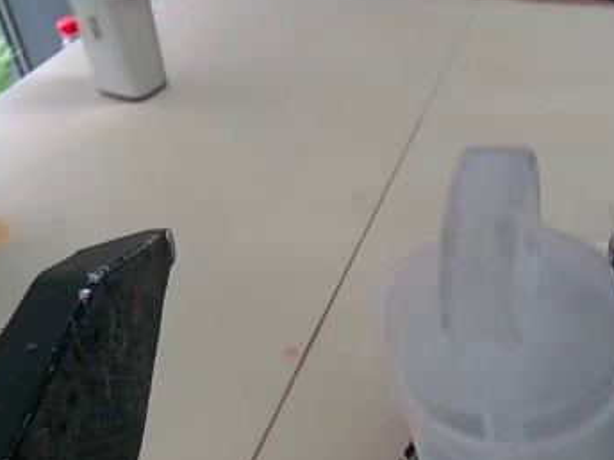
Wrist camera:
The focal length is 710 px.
Depth comparison of pixel (382,198) and pixel (156,61): the farther is pixel (156,61).
Pixel (138,300) is at a depth of nine centimetres.
Pixel (31,252) and pixel (156,61) sit about twenty-two centimetres from each other.
